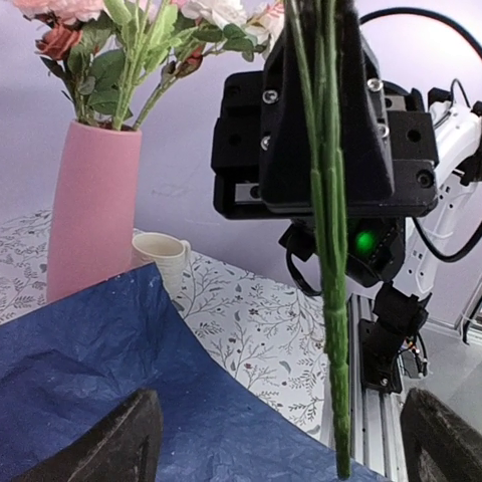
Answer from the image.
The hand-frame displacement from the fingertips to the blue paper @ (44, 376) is 258 mm left, 175 mm down and 134 mm forward.
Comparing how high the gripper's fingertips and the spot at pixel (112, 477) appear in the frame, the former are higher.
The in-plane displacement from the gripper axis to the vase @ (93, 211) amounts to 206 mm left and 33 mm down.
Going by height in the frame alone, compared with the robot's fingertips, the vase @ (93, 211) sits higher.
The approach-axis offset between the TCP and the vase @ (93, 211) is 252 mm.
